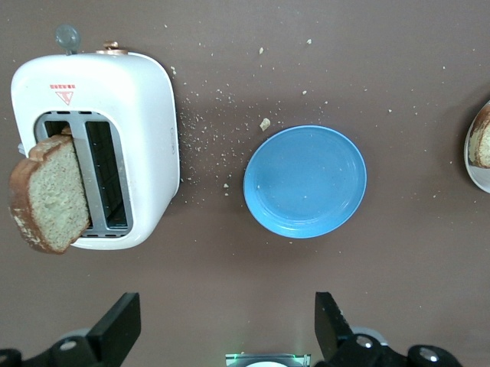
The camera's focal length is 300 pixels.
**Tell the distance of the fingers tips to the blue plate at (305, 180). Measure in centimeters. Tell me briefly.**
Around 35.4 centimetres, I'd say.

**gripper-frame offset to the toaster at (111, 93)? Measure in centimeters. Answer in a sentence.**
You'd move 12.3 centimetres left, 14.2 centimetres up and 13.6 centimetres forward.

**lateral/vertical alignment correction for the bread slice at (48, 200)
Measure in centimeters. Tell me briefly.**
17.9 centimetres left and 3.9 centimetres up.

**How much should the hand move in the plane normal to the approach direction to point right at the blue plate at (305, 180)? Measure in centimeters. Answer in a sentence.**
The sideways and vertical offset from the gripper's axis to the blue plate at (305, 180) is 10.5 centimetres right and 4.4 centimetres up.

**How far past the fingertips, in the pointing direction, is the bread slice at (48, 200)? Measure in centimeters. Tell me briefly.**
Something like 11.9 centimetres.

